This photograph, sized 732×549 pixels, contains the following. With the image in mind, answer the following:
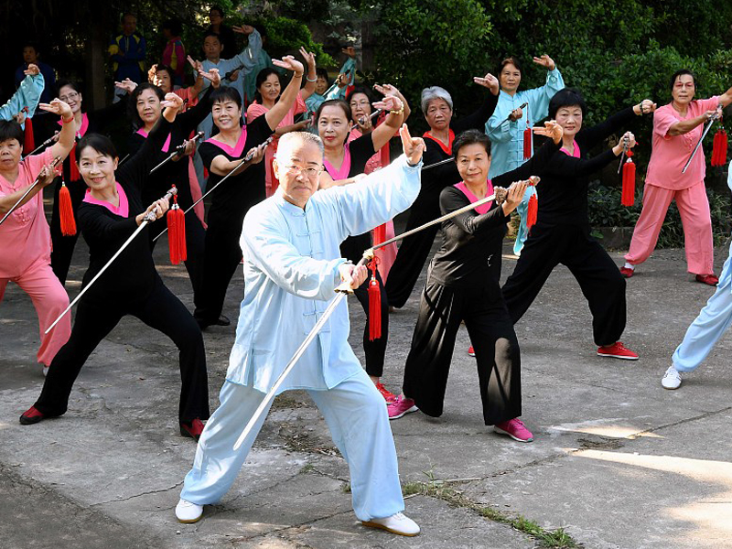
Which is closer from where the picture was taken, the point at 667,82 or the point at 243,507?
the point at 243,507

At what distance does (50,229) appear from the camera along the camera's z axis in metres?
8.28

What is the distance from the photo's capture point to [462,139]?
5293 mm

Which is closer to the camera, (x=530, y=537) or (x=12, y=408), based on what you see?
(x=530, y=537)

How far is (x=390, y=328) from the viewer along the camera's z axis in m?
7.14

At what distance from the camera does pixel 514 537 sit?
160 inches

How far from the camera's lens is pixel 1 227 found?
624 cm

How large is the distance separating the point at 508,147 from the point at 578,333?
2.51 m

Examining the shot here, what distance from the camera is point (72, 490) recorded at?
4569mm

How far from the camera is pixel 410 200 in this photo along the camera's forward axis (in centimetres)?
416

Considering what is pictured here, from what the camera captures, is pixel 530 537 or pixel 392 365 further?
pixel 392 365

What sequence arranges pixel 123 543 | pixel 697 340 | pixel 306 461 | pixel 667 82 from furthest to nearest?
1. pixel 667 82
2. pixel 697 340
3. pixel 306 461
4. pixel 123 543

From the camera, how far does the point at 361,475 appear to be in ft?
13.5

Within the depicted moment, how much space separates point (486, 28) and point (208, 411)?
19.2 ft

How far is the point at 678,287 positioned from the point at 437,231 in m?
2.13

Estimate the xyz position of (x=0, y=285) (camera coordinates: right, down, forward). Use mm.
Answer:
(-2205, 69, 6373)

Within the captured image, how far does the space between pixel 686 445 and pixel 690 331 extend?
3.62 feet

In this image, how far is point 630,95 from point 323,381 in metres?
7.08

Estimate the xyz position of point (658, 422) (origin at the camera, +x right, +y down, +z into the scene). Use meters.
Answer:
(1.49, 0.75, 5.39)

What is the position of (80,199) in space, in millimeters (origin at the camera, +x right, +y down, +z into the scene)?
(-2139, -566, 7928)

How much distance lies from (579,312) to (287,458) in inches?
131

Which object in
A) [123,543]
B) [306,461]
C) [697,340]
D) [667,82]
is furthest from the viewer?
[667,82]

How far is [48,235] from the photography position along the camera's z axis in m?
6.47
